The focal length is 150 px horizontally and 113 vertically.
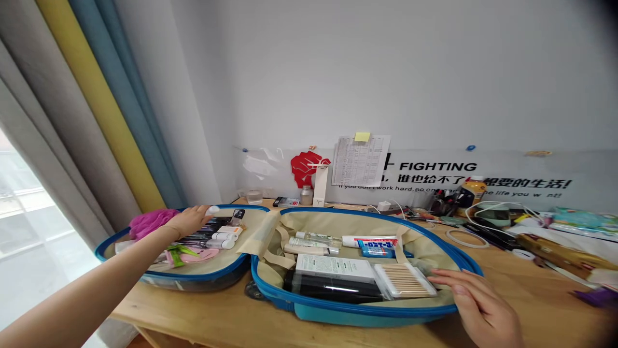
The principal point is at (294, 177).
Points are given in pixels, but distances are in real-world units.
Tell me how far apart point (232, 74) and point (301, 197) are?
0.792 meters

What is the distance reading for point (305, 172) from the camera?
76.6 cm

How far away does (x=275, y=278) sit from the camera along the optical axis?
0.297m

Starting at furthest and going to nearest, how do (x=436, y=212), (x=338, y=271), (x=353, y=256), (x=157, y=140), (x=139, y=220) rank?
(x=436, y=212) → (x=157, y=140) → (x=139, y=220) → (x=353, y=256) → (x=338, y=271)

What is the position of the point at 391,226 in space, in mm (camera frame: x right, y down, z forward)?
(307, 207, 484)

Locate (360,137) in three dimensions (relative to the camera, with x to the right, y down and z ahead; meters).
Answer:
(0.273, -0.220, 0.633)

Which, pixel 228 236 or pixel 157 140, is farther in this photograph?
pixel 157 140

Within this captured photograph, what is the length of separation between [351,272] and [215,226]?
1.463ft

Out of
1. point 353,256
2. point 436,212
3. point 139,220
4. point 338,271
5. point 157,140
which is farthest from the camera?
point 436,212

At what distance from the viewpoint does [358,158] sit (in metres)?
0.693

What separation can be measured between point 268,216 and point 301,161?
1.326 feet

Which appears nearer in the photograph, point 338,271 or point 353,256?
point 338,271

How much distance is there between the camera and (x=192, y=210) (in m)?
0.435

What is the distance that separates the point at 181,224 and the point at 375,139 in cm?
76.6

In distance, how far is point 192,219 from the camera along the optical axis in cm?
39.5

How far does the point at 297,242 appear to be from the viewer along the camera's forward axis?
0.445 meters

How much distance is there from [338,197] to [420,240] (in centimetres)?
41.6

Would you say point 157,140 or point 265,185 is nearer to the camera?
point 157,140

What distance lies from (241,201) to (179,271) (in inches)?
23.67

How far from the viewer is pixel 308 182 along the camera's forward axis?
0.787m

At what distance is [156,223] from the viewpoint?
45.6 centimetres

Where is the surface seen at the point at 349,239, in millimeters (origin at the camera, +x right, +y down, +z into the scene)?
(163, 247, 456)

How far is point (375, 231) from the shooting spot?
1.615ft
